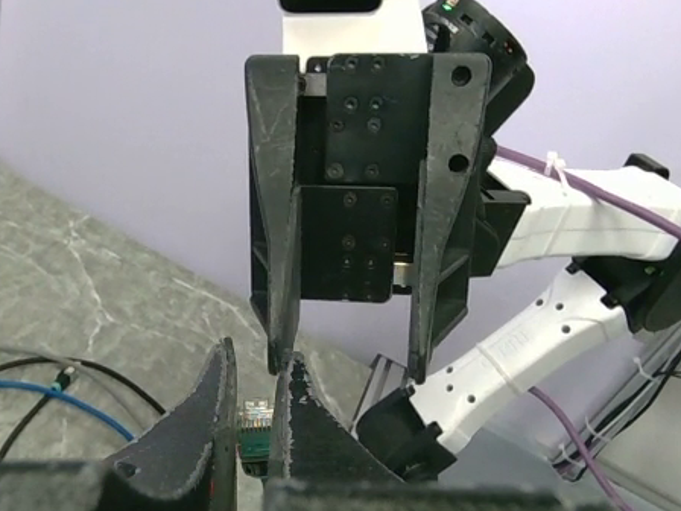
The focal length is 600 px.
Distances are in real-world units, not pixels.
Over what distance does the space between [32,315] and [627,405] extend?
738 mm

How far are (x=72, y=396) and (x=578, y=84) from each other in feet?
2.069

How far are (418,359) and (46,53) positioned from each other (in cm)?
85.4

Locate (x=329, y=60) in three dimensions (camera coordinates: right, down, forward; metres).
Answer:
(-0.005, -0.078, 0.242)

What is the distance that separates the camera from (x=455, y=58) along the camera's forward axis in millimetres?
220

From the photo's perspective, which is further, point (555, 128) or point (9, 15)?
point (9, 15)

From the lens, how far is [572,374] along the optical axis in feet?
2.617

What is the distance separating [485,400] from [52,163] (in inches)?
29.08

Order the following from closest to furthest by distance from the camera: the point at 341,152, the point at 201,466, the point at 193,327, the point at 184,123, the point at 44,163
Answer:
the point at 201,466
the point at 341,152
the point at 193,327
the point at 184,123
the point at 44,163

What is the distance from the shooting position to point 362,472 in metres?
0.075

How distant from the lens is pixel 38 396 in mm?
567

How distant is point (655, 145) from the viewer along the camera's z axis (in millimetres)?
673

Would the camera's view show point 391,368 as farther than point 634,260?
Yes

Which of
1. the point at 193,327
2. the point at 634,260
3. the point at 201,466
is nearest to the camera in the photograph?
the point at 201,466

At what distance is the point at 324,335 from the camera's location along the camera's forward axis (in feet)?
2.881

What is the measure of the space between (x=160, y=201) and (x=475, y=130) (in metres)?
0.722

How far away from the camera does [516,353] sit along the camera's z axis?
0.527m

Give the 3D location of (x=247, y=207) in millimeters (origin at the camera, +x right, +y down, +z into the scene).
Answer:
(-132, -66, 833)

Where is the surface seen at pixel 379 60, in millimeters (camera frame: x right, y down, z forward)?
(14, -73, 230)

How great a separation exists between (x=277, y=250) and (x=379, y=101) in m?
0.076

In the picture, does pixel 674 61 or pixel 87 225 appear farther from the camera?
pixel 87 225

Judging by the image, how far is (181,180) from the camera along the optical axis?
84.5cm

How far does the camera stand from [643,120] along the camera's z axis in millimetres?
669
